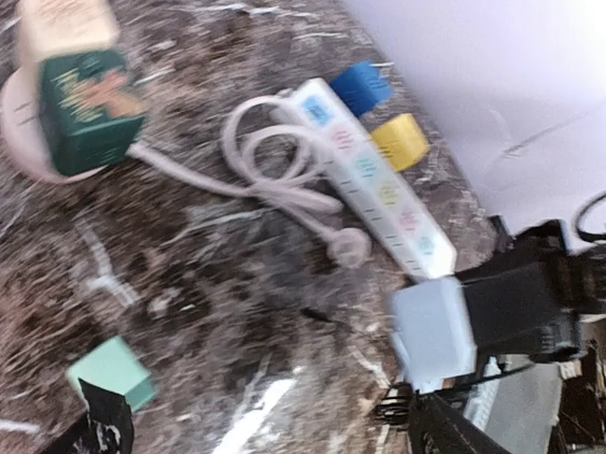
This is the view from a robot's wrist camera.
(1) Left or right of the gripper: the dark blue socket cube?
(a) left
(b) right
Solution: b
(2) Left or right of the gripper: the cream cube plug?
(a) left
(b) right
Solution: a
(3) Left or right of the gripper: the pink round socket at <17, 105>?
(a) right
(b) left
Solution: b
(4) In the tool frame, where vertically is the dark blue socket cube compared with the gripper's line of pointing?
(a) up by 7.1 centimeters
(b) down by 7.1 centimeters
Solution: a
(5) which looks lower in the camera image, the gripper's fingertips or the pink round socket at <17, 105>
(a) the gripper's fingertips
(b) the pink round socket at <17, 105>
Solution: a
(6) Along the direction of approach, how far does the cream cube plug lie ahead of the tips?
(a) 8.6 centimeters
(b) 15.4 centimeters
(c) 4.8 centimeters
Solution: b
